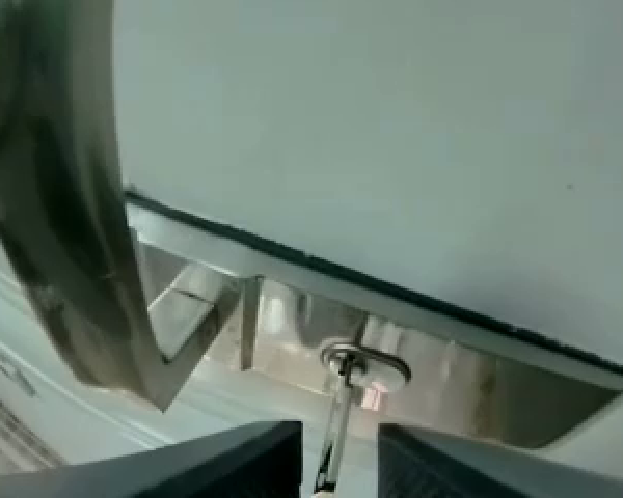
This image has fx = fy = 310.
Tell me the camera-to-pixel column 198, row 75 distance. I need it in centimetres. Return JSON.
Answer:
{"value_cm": 7.8}
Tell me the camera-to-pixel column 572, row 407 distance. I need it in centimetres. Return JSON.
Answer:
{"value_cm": 10.9}
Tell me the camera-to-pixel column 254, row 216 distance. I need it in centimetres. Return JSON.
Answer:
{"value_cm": 10.0}
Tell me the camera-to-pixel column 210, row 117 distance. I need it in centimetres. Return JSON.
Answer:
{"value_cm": 8.4}
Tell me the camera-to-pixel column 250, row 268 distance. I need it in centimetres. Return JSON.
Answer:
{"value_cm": 10.8}
